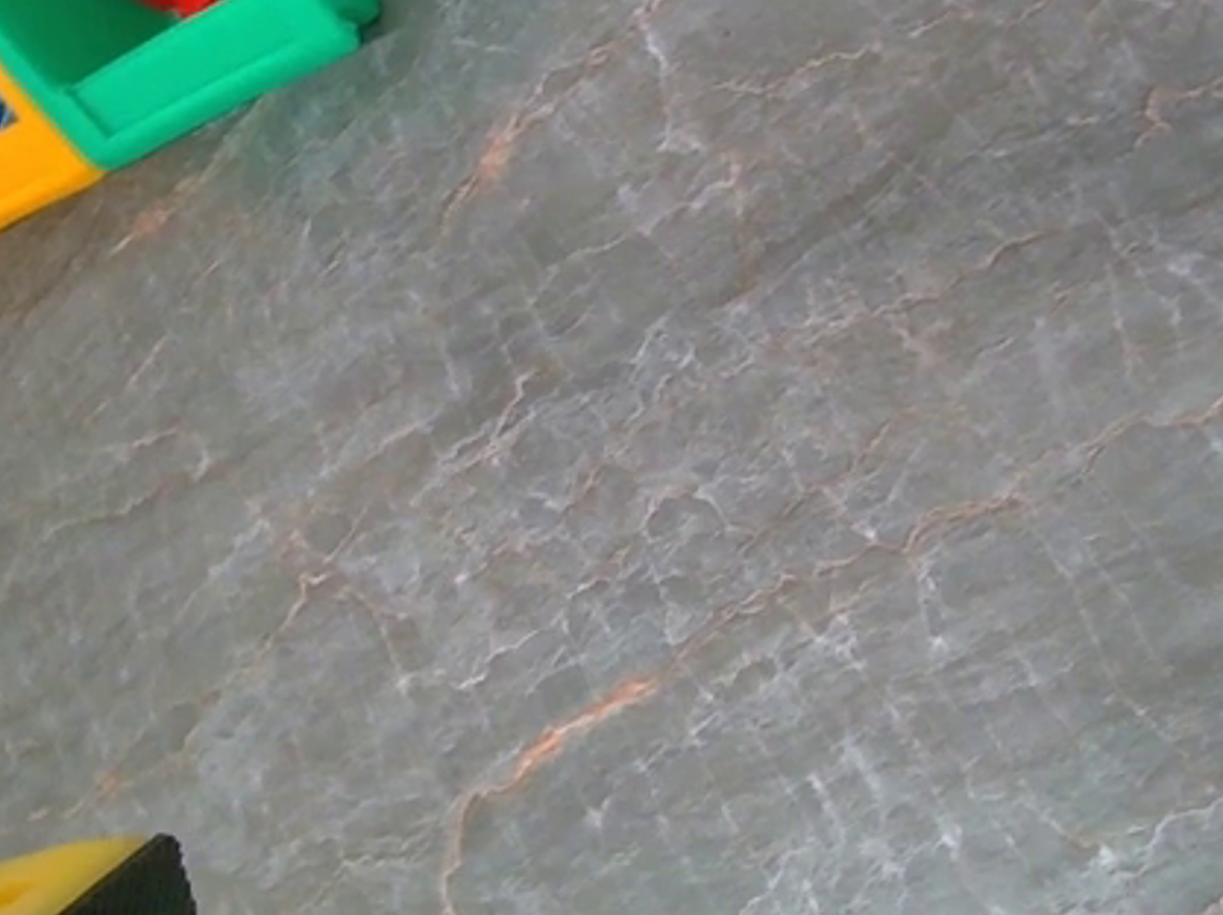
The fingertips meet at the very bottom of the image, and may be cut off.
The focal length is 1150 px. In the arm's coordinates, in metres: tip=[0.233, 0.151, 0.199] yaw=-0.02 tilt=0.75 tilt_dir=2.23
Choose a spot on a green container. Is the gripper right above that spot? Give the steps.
Green container: at (124, 74)
Spot straight below the gripper: (1141, 693)
Offset right in the image ≈ -0.298 m
Offset up in the image ≈ 0.187 m
Image right, in the arm's axes = (cos(yaw), sin(yaw)) = (cos(-0.02), sin(-0.02)) = (1.000, -0.020)
Image up, in the arm's axes = (-sin(yaw), cos(yaw)) = (0.020, 1.000)
Move = offset right × image right + offset up × image up = -0.298 × (1.000, -0.020) + 0.187 × (0.020, 1.000) = (-0.294, 0.193) m
Goal = tip + move = (0.233, 0.151) + (-0.294, 0.193) = (-0.061, 0.344) m
Distance to move = √((-0.294)² + 0.193²) = 0.352 m
Lined up (within 0.02 m)? 0.352 ≥ 0.02, so no
